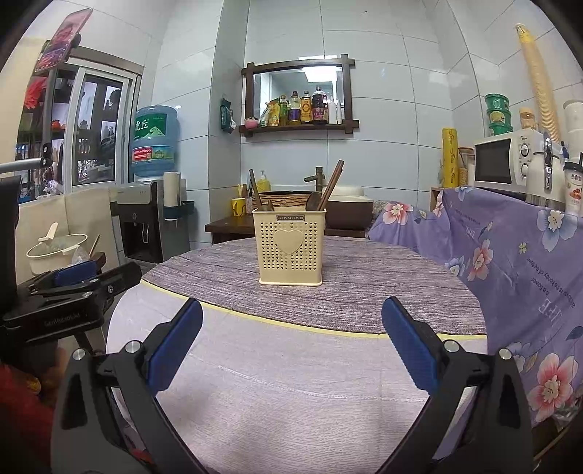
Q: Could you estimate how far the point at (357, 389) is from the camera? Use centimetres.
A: ~19.8 cm
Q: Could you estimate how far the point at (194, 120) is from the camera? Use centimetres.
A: ~106.2 cm
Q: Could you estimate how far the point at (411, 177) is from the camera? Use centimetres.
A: ~126.6 cm
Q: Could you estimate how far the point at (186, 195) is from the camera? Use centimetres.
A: ~118.1 cm
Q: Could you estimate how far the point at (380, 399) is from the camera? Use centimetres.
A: ~17.8 cm
